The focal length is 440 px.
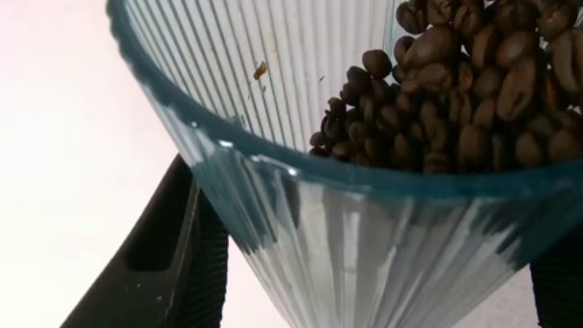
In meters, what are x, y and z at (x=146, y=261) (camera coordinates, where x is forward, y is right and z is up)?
(0.083, -0.026, -0.018)

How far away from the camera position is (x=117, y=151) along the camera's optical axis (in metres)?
0.352

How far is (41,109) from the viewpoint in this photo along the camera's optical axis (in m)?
0.332

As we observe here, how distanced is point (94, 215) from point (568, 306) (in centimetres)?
36.5

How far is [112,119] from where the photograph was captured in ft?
1.114

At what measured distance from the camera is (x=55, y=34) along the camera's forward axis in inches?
12.18

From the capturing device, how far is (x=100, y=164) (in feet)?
1.165

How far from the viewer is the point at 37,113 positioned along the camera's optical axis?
333mm

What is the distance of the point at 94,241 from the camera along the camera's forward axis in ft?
1.280

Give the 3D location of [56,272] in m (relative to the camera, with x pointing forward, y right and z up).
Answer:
(0.403, -0.202, -0.094)

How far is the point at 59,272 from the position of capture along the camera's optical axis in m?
0.403

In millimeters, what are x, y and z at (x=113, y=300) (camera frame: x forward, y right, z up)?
(76, -29, -22)

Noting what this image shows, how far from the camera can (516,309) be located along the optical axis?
0.337m
